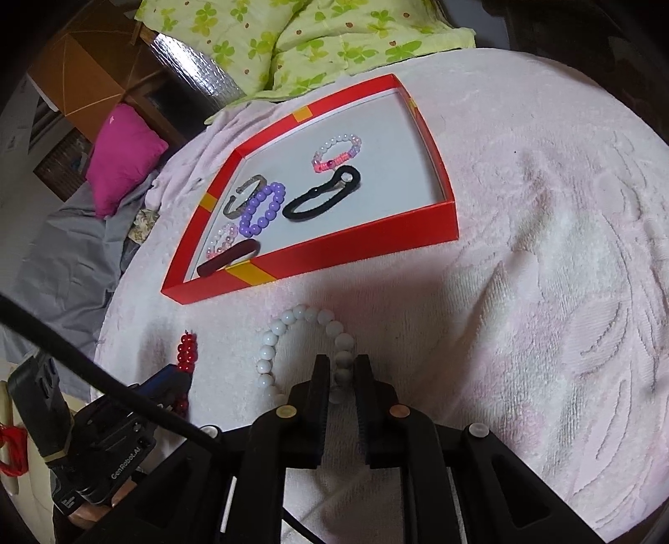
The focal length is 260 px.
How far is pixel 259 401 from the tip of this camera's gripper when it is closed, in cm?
6.1

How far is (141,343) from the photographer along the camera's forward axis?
0.268 metres

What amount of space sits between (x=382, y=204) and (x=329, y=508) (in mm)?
186

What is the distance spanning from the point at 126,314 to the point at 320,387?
48.0 centimetres

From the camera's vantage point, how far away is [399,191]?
0.165m

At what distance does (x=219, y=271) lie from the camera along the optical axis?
0.561ft

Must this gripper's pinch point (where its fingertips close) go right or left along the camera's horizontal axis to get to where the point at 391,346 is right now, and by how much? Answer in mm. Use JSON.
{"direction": "right", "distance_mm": 25}

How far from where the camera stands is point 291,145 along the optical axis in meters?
0.285

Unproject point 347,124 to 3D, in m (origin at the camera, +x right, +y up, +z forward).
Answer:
(0.010, 0.196, 0.248)

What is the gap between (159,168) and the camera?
0.626 meters

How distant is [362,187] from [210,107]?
108.8 centimetres

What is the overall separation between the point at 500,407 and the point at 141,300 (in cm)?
46.5

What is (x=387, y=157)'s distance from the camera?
18.7 cm

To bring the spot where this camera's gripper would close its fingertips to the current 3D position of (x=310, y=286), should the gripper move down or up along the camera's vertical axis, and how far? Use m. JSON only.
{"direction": "up", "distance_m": 0.043}

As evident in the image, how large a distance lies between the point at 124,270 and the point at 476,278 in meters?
0.841

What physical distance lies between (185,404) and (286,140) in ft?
1.111

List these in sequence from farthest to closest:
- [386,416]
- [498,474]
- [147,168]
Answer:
[147,168] → [386,416] → [498,474]

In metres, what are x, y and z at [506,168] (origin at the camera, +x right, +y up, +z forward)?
(0.122, 0.093, 0.141)

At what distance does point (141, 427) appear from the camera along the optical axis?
121mm

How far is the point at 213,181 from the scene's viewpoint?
301 mm

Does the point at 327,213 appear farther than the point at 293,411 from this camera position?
Yes

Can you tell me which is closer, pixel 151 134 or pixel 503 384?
pixel 503 384

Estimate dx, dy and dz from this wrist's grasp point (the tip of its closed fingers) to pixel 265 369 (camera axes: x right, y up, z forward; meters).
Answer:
(-0.047, -0.009, 0.021)

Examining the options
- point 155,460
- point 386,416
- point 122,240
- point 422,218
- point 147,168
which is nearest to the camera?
point 386,416

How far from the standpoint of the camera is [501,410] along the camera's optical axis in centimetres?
8.6

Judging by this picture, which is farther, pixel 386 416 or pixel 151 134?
pixel 151 134

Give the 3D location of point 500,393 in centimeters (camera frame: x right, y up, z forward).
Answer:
(7.0, -4.2, 9.0)
